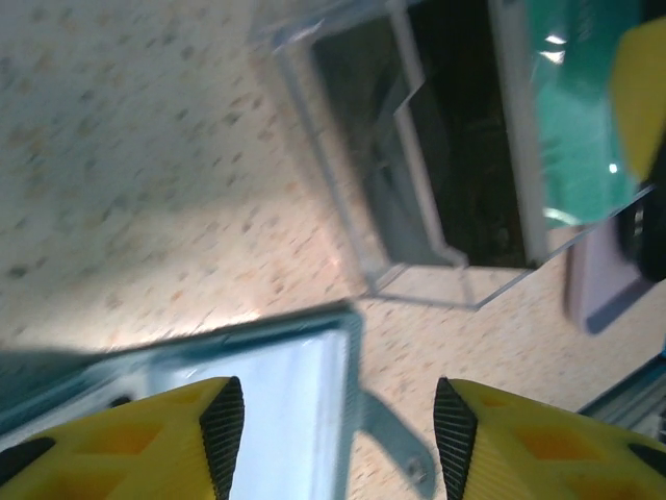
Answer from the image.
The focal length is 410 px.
finger-to-card holder at x=282, y=407 gap: 2.6 inches
